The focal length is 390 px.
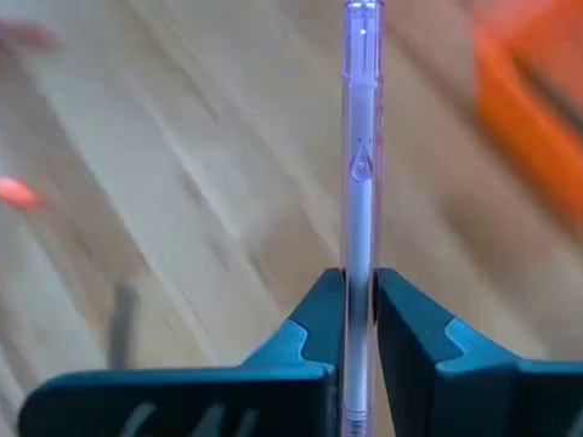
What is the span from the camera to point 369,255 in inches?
3.89

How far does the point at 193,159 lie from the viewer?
0.742 ft

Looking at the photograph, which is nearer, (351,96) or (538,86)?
(351,96)

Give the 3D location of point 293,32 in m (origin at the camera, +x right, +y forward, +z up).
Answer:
(0.002, 0.233, 0.110)

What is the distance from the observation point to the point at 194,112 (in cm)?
23.2

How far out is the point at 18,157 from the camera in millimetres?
244

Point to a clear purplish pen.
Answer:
(361, 146)

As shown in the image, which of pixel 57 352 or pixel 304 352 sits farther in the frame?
pixel 57 352

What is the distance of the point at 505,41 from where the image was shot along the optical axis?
211 millimetres

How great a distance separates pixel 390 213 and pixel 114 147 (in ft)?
0.53

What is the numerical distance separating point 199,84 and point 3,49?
132 millimetres

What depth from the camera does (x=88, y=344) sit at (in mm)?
214

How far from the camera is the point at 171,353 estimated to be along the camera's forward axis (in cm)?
20.6

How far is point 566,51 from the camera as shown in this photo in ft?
0.67

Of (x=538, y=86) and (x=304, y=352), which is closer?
(x=304, y=352)

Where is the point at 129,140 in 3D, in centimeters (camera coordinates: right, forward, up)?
(-9.3, 23.5, 4.5)

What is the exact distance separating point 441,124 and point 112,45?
203mm

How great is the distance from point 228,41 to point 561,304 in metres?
0.23
